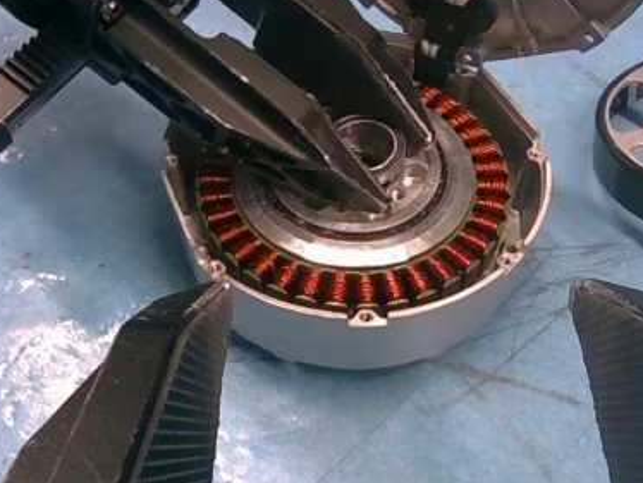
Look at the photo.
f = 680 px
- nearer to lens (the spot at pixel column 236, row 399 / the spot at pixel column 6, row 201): The spot at pixel column 236, row 399.
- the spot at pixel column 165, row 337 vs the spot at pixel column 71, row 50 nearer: The spot at pixel column 165, row 337.
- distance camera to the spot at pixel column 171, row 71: 14.5 cm.
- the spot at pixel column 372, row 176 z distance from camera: 16.4 cm.
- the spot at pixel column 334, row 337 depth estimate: 14.9 cm.
